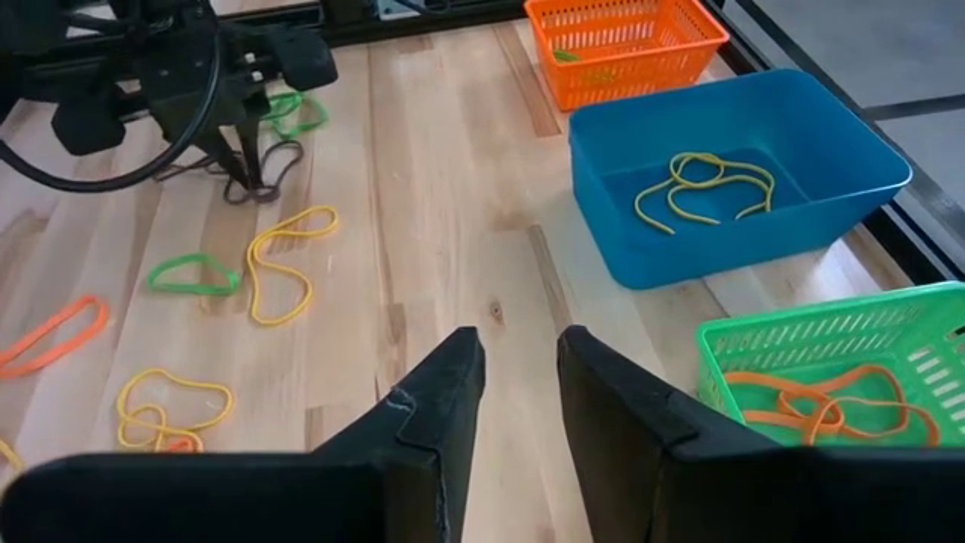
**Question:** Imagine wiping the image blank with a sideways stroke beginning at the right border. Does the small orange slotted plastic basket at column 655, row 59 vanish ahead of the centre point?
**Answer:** yes

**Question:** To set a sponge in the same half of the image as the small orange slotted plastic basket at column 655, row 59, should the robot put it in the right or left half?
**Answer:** right

